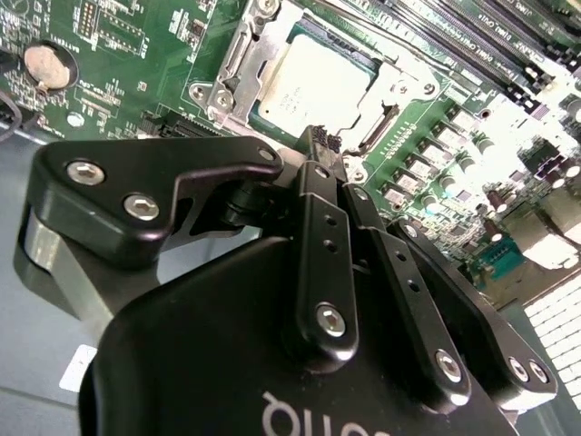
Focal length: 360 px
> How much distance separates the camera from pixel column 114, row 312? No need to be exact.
Approximately 7 centimetres.
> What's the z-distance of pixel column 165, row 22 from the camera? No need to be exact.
Approximately 16 centimetres.
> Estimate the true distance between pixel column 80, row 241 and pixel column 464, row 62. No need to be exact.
Approximately 17 centimetres.
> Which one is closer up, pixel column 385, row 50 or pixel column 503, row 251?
Pixel column 385, row 50.
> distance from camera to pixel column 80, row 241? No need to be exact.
Approximately 7 centimetres.
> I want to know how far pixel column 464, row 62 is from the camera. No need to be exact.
Approximately 16 centimetres.
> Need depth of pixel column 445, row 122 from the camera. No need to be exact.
Approximately 18 centimetres.
